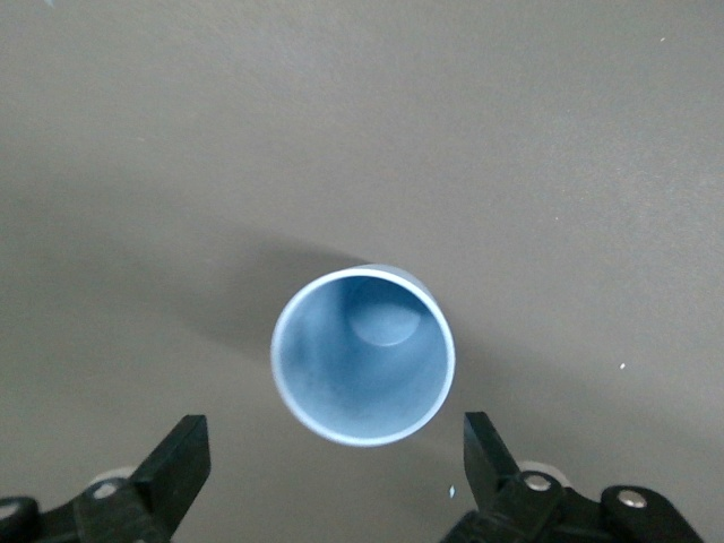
Prompt: Looking at this photo, what's the depth of the surface at (x=632, y=492)? In cm, please.
Response: roughly 9.8 centimetres

Prompt: Where along the depth axis is the surface at (x=110, y=368), counting from the camera? In cm, please.
Response: roughly 30.6 centimetres

Prompt: How far is the surface at (x=3, y=215) located from the surface at (x=195, y=138)? In cm, please.
Response: roughly 14.0 centimetres

Prompt: From this vantage point, how far off is the surface at (x=298, y=475)? In cm, please.
Response: roughly 31.9 centimetres

Prompt: the depth at the surface at (x=36, y=351)? In cm, please.
Response: roughly 30.5 centimetres

Prompt: What distance separates the surface at (x=574, y=466) from the camera? In cm, please.
Response: roughly 31.3 centimetres

